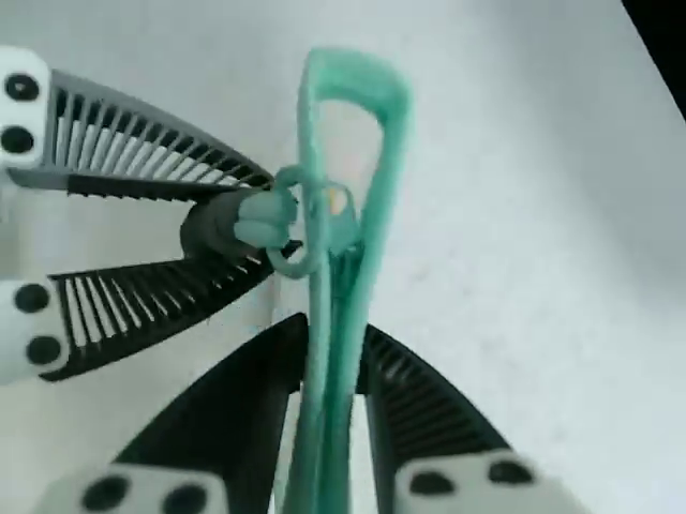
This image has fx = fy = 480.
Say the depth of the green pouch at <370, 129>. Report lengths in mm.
322 millimeters
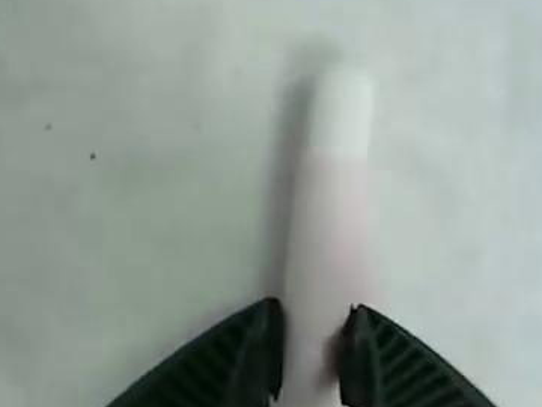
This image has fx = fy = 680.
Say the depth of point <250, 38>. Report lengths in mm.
117 millimeters
